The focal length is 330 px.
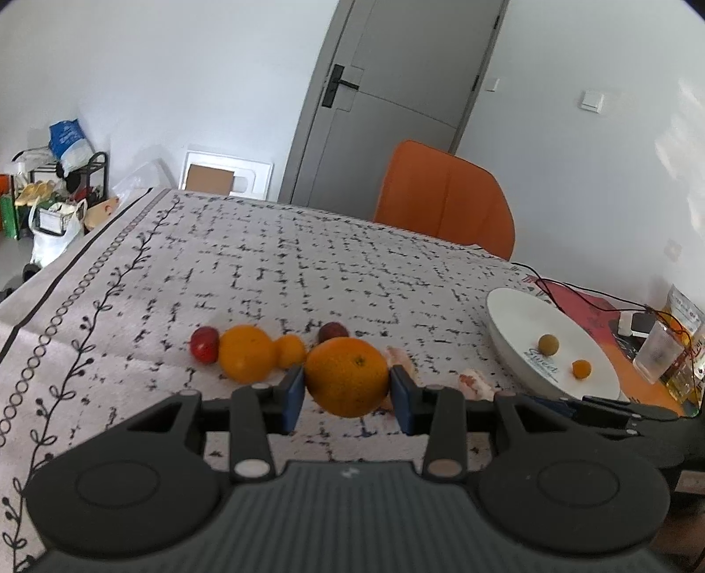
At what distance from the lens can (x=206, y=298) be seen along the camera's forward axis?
0.257 meters

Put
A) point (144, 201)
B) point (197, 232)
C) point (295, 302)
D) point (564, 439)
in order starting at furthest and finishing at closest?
1. point (144, 201)
2. point (197, 232)
3. point (295, 302)
4. point (564, 439)

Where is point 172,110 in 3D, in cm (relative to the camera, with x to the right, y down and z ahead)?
(-90.8, -90.0, 130.8)

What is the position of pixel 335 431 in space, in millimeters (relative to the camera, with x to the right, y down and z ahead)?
(-11, 93, 196)

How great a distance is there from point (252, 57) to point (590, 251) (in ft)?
5.501

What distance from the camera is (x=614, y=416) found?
0.158 meters

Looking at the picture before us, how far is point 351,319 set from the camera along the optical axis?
0.980ft

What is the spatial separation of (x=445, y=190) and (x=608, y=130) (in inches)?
28.12

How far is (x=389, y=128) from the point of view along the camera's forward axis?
1.611 m

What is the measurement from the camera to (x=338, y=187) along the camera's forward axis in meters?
1.738

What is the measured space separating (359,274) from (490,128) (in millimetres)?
1523

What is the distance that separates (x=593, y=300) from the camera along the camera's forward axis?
0.703m

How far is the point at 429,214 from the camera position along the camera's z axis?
2.775 ft

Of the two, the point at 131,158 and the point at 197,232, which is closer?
the point at 197,232

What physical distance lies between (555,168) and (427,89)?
2.805ft

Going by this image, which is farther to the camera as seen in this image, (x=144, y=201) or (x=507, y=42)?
(x=507, y=42)

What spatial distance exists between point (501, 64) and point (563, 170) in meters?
0.837

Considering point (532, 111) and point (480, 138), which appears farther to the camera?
point (480, 138)

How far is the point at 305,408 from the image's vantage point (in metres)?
0.205

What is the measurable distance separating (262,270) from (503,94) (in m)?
1.662

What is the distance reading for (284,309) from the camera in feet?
0.907

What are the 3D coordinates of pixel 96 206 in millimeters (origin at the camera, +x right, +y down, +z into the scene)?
(-1277, -408, 1236)

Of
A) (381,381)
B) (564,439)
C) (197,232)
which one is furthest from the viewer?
(197,232)
